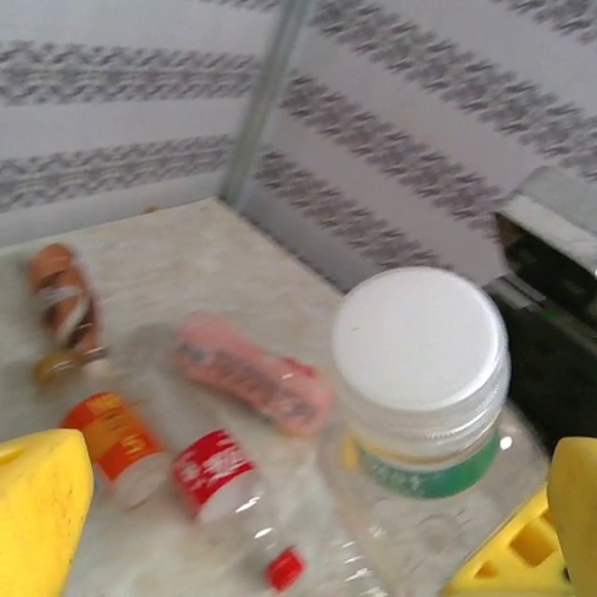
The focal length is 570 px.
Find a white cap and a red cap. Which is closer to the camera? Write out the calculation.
White cap: at (420, 354), depth: about 12.2 cm
Red cap: at (286, 568), depth: about 42.8 cm
Compare the depths: 12.2 < 42.8
Answer: white cap
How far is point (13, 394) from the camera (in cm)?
50.8
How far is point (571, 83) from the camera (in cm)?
68.0
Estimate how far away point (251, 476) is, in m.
0.469
